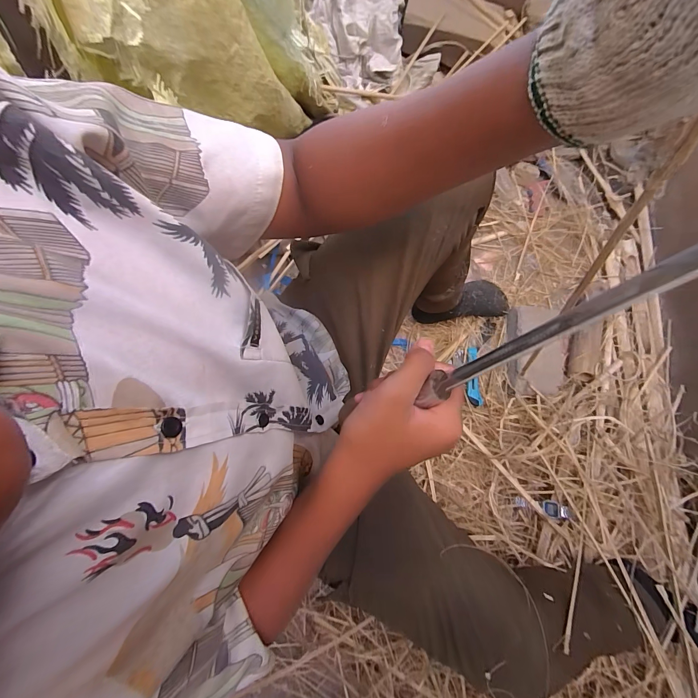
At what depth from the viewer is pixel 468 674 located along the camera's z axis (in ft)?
1.255

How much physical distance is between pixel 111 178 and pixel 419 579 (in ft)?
1.614

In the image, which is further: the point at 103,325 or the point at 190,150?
the point at 190,150

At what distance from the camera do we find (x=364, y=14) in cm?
80.3

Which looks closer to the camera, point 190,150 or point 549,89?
point 549,89

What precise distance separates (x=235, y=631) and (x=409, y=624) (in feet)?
0.841

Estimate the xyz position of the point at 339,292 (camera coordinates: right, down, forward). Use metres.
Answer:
(-0.012, -0.073, 0.422)

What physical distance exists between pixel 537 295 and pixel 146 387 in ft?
2.904

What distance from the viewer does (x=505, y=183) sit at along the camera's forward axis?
0.845 m

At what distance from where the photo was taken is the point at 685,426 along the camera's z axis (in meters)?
0.682

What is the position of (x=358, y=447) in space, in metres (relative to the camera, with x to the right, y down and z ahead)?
(0.007, 0.070, 0.233)

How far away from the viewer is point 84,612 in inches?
5.84

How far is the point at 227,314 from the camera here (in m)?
0.240

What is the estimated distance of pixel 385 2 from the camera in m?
0.803

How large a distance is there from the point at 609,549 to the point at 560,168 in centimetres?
89.3

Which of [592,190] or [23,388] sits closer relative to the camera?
[23,388]

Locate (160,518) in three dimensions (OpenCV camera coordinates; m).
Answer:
(-0.102, 0.092, 0.176)

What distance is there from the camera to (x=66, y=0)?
27.5 cm

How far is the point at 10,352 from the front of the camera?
0.139m

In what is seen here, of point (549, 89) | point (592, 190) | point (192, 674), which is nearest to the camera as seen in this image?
point (549, 89)

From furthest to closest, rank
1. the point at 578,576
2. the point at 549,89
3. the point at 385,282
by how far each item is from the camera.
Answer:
the point at 578,576
the point at 385,282
the point at 549,89

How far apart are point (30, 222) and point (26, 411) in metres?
0.096

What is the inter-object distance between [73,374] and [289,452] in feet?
0.593
